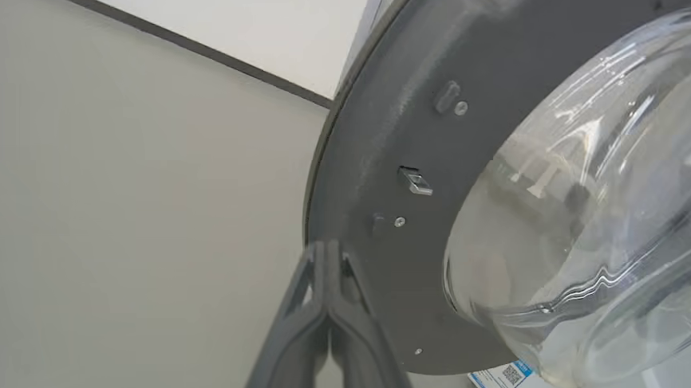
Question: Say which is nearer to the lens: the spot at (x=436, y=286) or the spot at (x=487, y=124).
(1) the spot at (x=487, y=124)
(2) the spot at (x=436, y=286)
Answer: 1

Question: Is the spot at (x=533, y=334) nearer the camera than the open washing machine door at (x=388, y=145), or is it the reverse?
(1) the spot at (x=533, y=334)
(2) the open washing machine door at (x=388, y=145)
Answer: 2

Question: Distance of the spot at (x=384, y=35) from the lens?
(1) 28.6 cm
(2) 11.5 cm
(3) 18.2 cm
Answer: 3

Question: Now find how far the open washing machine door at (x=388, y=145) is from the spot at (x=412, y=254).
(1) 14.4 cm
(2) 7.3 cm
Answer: 2

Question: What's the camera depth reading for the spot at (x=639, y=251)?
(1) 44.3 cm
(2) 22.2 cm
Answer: 2

